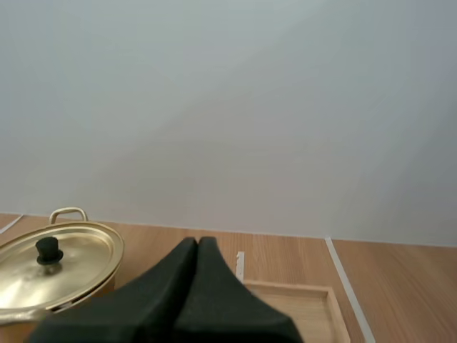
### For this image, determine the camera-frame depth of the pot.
13.1in

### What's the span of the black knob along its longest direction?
1.3in

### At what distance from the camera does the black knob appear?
13.0in

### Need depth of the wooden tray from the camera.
14.6in

